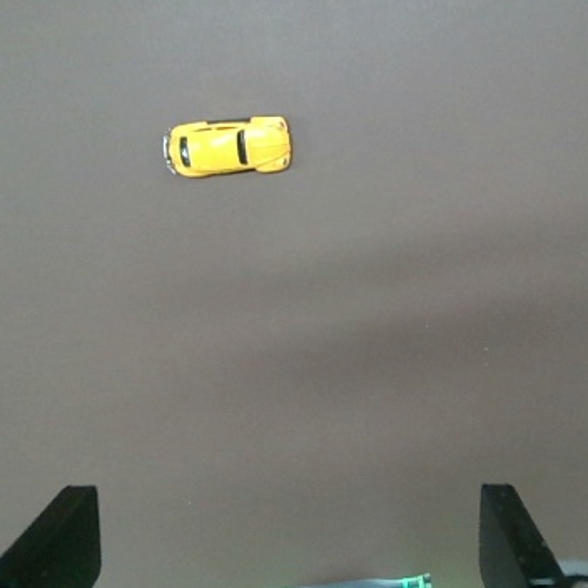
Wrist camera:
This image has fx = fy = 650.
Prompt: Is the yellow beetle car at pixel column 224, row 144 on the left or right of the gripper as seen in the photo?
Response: Left

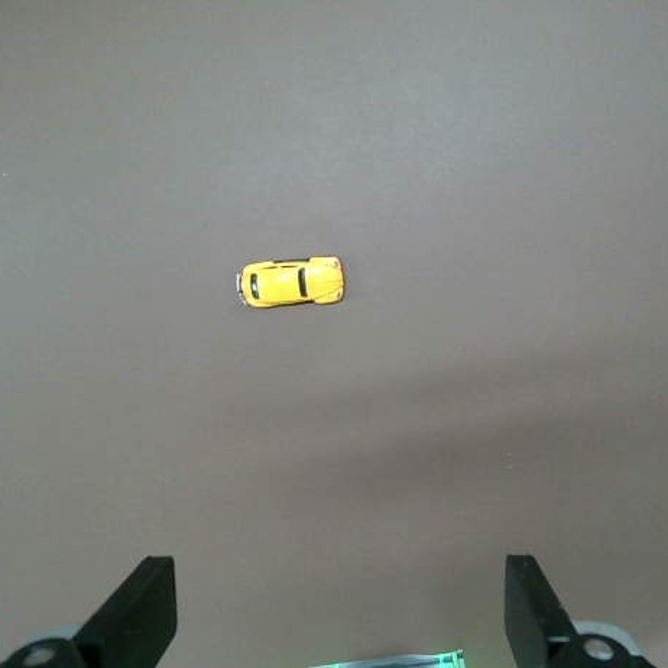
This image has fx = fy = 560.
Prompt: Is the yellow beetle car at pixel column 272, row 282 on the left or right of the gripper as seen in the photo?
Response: Left

